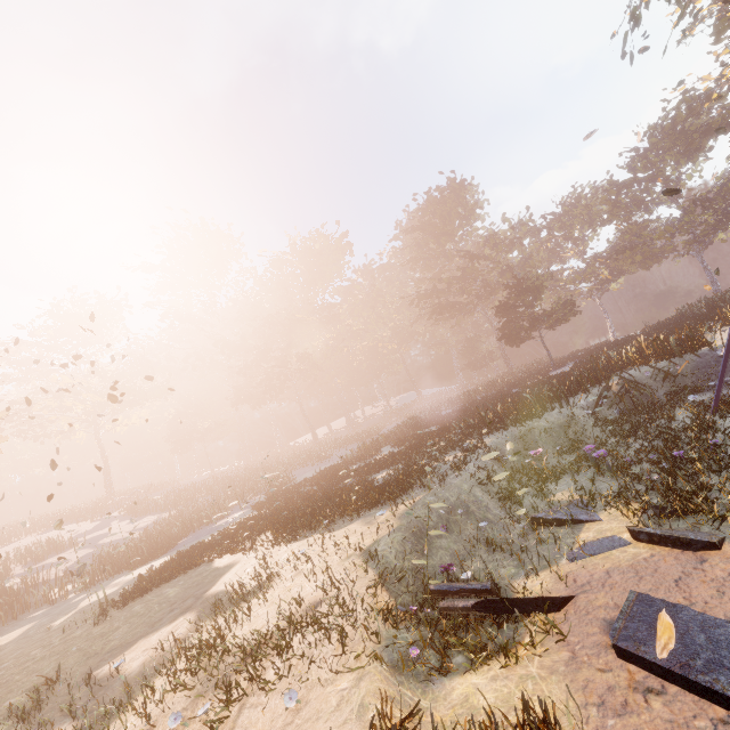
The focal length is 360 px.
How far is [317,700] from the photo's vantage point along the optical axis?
517cm

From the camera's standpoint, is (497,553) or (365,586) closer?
(365,586)

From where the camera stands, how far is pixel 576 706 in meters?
3.92

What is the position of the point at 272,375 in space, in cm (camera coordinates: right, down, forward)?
(-1382, 161, 5428)

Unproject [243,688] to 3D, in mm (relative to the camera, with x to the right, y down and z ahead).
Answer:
(-1882, 5011, 5656)

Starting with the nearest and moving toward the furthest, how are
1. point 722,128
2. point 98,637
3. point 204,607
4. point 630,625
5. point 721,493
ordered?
point 630,625 < point 721,493 < point 204,607 < point 98,637 < point 722,128

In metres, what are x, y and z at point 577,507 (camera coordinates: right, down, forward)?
(4.58, 3.06, 7.86)

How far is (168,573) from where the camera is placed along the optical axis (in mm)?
13789

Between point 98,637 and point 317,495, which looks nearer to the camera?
point 98,637

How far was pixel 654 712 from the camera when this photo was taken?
3.55m

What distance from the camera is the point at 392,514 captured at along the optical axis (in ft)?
31.1

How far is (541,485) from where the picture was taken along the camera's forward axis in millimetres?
10344

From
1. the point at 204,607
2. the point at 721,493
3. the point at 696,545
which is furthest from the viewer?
the point at 204,607

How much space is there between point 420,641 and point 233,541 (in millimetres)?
11650

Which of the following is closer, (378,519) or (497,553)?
(497,553)

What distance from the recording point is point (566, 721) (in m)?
3.81

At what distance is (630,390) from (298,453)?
131 ft

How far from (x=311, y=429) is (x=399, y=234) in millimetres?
37094

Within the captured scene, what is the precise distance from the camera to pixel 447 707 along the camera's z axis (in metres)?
4.60

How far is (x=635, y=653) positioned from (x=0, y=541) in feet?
173

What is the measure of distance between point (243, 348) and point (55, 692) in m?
45.6

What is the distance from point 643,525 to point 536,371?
107 feet

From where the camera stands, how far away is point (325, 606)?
6848 millimetres
